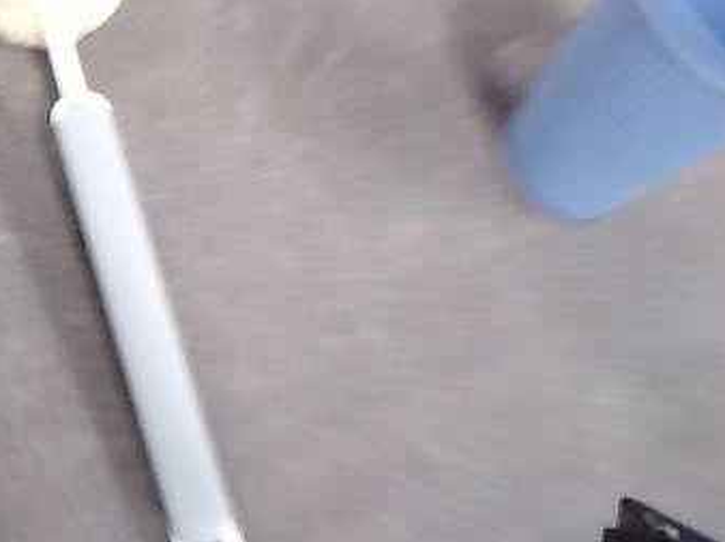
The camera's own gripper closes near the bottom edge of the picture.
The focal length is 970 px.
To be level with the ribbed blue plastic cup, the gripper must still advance 0.275 meters.
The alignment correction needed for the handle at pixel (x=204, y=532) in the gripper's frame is 0.024 meters left and 0.087 meters down.
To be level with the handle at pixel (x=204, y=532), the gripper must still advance 0.142 meters.
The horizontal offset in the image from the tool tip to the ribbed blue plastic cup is 0.163 meters right.
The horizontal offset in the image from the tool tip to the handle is 0.024 meters left.
